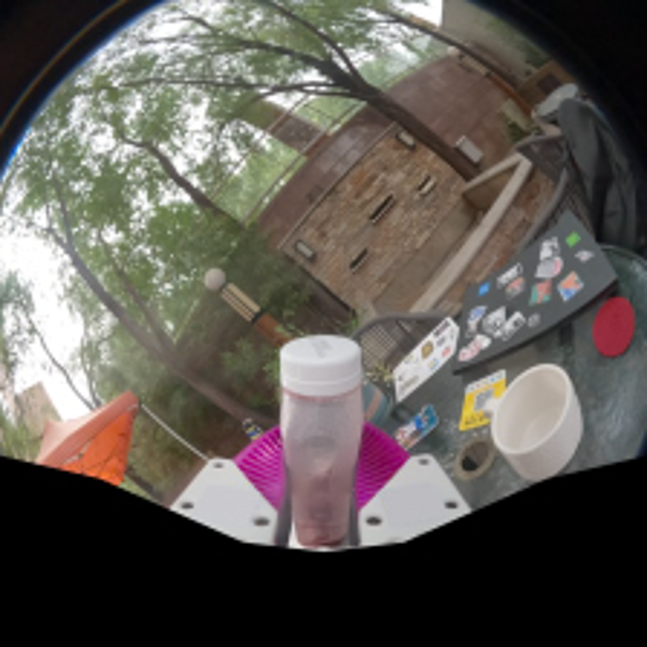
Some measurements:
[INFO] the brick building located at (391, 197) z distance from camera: 2.976 m
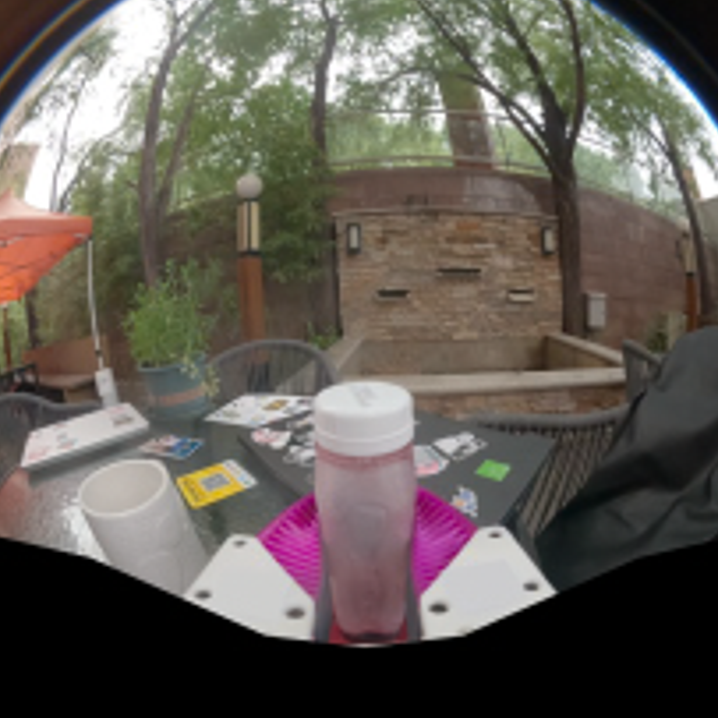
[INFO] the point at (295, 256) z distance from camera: 2.703 m
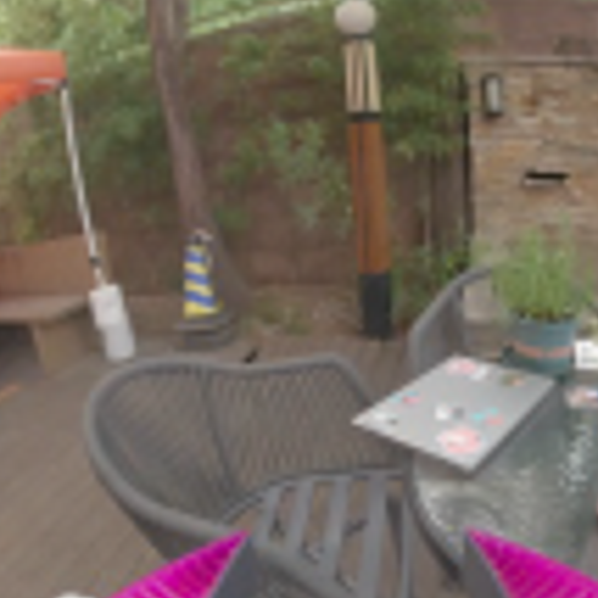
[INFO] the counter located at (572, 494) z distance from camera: 0.499 m
